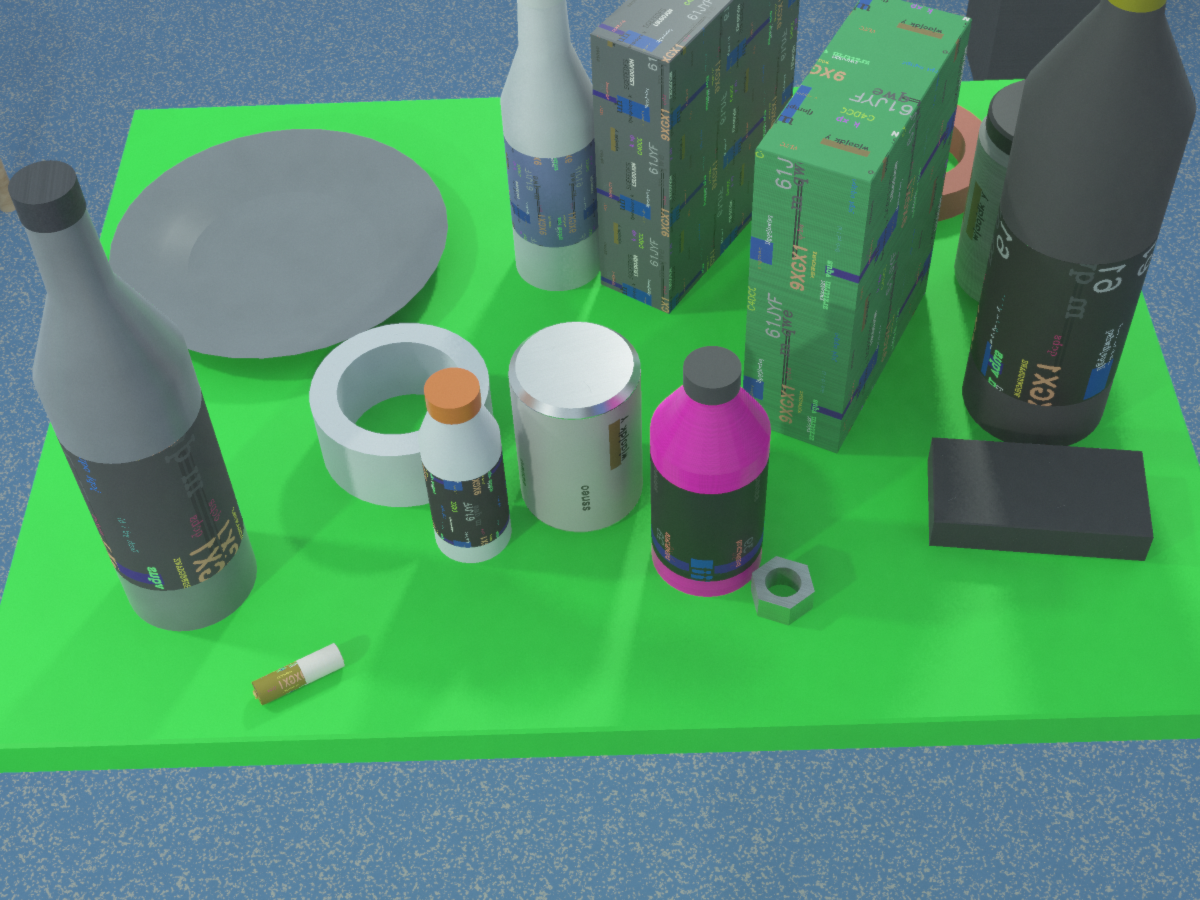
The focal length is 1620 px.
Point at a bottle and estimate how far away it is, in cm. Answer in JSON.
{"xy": [131, 419], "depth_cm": 79.5}
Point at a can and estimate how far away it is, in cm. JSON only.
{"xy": [578, 425], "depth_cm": 88.8}
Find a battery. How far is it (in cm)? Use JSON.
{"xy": [297, 674], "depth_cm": 89.3}
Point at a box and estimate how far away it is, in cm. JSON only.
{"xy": [849, 214], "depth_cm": 85.6}
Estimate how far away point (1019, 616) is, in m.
0.918
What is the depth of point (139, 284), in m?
1.094
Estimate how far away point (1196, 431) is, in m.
2.110
